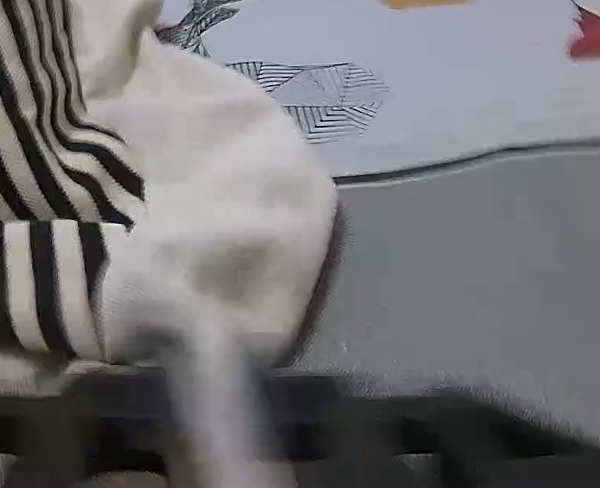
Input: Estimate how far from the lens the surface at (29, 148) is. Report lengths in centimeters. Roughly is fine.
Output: Close to 17 centimeters.
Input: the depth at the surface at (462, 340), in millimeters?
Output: The depth is 196 millimeters.
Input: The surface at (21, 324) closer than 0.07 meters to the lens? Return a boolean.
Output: false
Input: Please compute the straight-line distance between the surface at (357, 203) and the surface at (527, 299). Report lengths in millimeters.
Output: I'd say 77 millimeters.
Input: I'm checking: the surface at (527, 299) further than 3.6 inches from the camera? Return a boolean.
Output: true
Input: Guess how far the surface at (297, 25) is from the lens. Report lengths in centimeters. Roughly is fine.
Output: Close to 32 centimeters.
